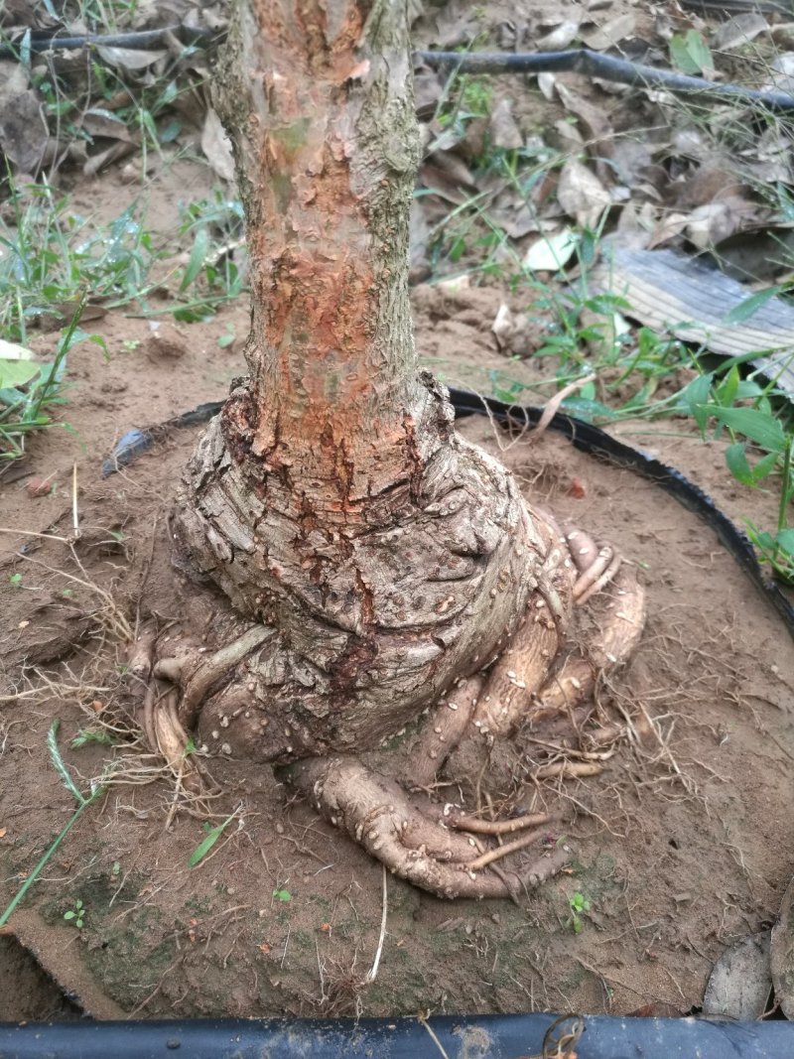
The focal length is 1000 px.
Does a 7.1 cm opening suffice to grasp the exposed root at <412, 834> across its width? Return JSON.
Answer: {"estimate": true}
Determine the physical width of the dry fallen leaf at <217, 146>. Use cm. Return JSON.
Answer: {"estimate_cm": 2.6}
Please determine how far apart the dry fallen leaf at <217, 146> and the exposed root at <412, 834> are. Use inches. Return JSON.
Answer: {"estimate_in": 26.5}
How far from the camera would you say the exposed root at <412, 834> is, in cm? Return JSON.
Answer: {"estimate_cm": 44.0}
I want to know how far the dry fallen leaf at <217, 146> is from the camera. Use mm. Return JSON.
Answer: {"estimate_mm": 886}
